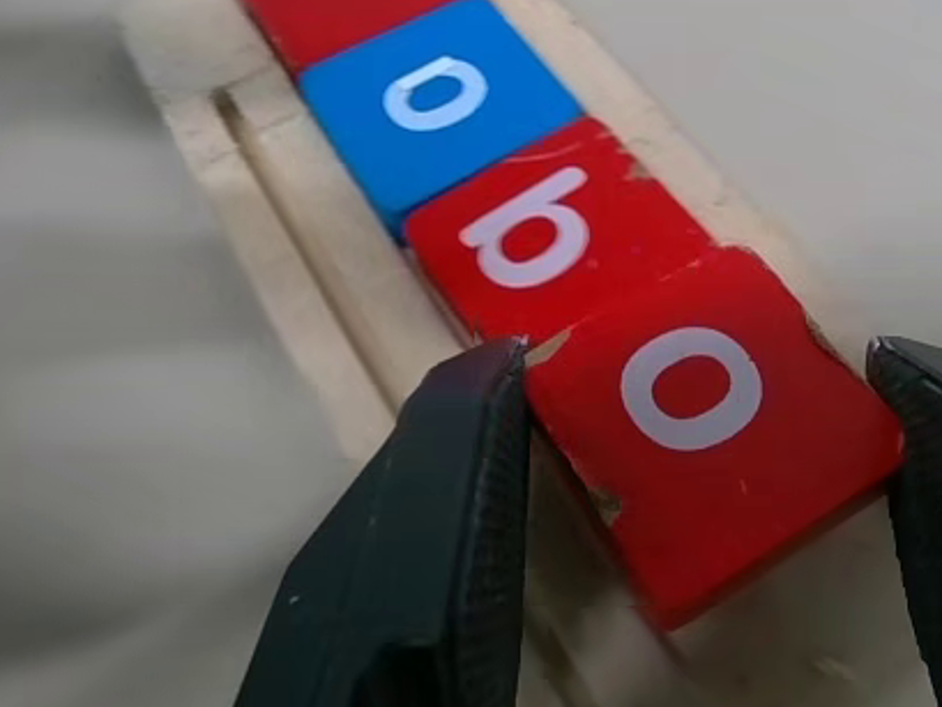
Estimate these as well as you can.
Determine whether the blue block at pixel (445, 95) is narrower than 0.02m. no
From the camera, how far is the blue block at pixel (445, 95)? Estimated at 0.129m.
